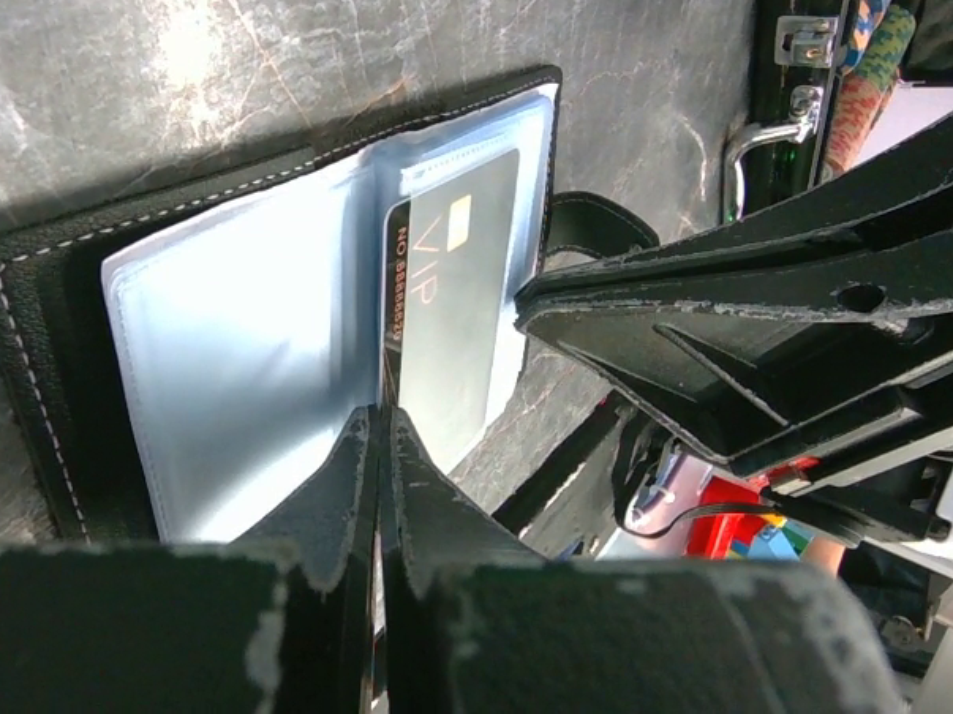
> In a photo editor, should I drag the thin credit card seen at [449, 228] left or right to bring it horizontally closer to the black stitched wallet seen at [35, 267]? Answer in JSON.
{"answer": "left"}
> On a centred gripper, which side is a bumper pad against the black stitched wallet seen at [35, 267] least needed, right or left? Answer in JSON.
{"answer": "right"}
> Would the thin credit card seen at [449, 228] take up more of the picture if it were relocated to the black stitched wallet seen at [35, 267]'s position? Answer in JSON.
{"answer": "yes"}
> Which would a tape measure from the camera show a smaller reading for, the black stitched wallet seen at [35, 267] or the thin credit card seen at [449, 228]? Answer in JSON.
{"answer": "the black stitched wallet"}
